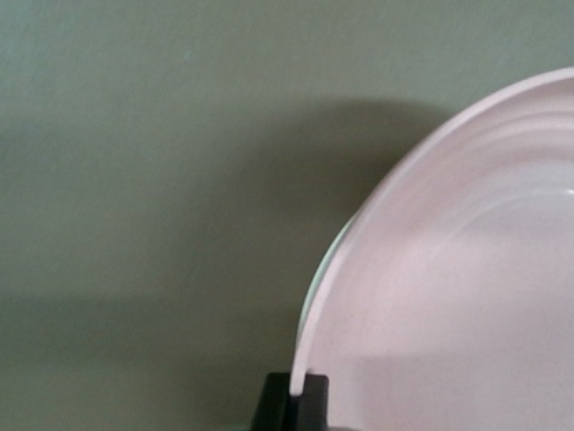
**Give a pixel on a pink plate, and its distance along the optical axis in inches. Return JSON.**
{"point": [545, 302], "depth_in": 7.3}

**Give me the direct distance from the surface at (427, 8) to the surface at (392, 208). (in inches) Return JSON.**
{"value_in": 4.8}

**The surface at (145, 185) is how far from the camera (inches)? Return JSON.**
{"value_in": 9.7}

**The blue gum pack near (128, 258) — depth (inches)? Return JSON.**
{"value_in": null}

